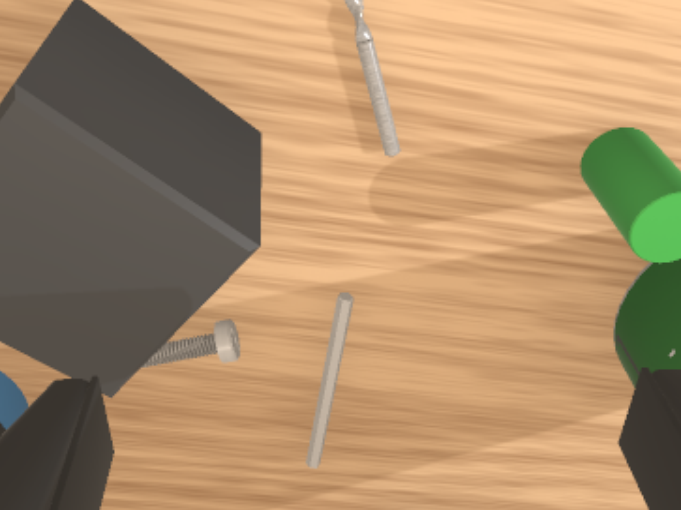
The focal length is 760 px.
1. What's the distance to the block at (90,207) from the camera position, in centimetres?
12.9 cm.
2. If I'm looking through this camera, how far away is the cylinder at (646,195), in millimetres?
163 mm.
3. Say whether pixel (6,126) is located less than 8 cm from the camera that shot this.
No.
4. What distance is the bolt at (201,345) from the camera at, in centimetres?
20.4 cm.
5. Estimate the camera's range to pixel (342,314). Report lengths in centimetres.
20.7 cm.
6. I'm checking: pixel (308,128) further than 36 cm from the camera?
No.
